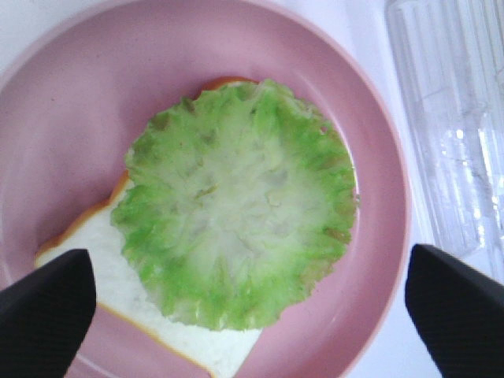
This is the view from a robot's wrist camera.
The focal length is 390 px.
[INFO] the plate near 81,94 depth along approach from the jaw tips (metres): 0.071
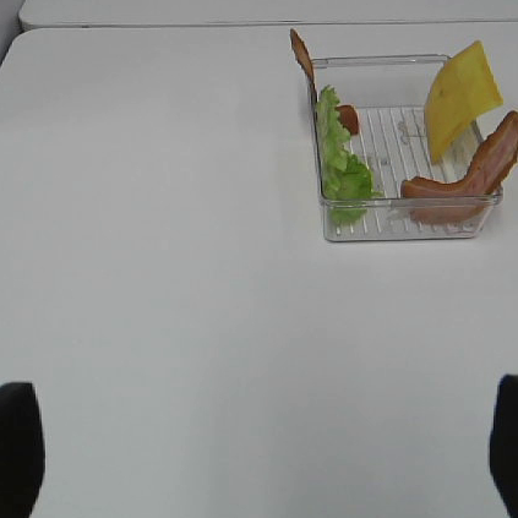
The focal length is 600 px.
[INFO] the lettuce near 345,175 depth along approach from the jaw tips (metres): 0.368
